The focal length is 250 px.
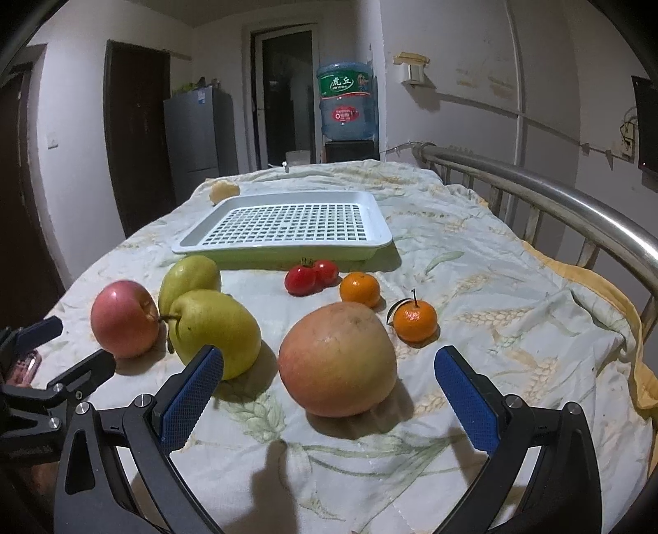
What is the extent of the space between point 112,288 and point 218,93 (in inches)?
90.41

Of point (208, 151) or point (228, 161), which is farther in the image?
point (228, 161)

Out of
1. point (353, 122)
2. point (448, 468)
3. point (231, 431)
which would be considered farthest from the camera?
point (353, 122)

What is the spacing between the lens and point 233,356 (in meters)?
0.16

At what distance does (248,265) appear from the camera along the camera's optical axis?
32.4cm

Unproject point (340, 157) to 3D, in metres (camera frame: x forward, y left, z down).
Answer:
(1.025, -0.059, -0.511)

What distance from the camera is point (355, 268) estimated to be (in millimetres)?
319

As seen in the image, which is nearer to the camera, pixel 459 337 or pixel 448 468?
pixel 448 468

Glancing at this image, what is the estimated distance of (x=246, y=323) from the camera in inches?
6.79

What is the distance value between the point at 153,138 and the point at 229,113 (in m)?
0.79

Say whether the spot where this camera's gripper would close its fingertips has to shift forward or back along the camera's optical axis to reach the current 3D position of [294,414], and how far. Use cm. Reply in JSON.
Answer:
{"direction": "forward", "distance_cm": 2.2}

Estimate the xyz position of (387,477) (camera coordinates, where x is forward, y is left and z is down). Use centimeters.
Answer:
(10.6, -3.5, 11.6)

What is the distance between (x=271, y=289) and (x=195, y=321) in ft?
0.45

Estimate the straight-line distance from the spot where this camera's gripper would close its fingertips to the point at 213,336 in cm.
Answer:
7.8

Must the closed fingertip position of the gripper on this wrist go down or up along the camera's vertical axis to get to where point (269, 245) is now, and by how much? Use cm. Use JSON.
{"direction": "up", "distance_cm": 7.2}

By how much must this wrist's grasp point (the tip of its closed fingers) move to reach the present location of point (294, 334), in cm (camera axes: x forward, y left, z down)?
(1.2, 1.9, -0.2)

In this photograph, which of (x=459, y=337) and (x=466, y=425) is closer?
(x=466, y=425)

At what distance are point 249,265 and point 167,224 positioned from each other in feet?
1.12

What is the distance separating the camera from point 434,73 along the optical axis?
705 millimetres

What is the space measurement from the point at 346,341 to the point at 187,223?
19.88 inches

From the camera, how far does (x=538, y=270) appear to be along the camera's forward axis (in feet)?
0.93

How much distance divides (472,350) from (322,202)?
0.41m

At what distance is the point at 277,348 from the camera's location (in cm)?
20.6

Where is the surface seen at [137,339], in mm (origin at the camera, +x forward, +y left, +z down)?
(171, 167, 58)

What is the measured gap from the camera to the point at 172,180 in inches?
74.91

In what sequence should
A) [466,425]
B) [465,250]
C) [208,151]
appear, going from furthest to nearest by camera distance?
1. [208,151]
2. [465,250]
3. [466,425]

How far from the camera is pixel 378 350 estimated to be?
126 mm
